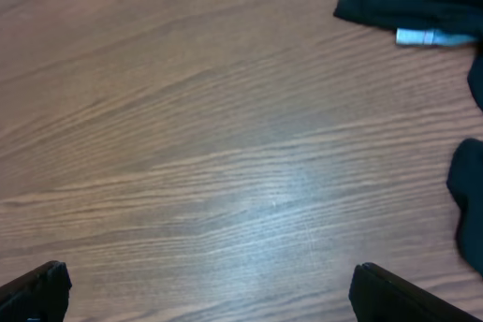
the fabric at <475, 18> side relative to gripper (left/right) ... right
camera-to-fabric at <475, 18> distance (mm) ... 303
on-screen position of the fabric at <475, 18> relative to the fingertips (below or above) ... above
